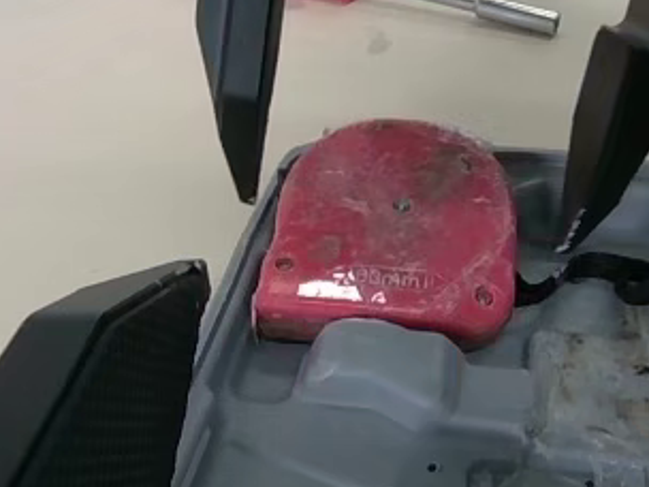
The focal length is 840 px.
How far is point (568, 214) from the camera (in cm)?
19.8
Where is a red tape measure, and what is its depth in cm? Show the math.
Location: (383, 238)
Edges: (275, 226), (514, 239)
Size in pixels = sqrt((514 - 275)**2 + (239 - 226)**2) = 239 px
Actual size ~ 5.7 cm
Depth = focal length * actual size / size in pixels = 840 * 5.7 / 239 = 20.0 cm
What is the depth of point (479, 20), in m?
0.348
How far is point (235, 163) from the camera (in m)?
0.194
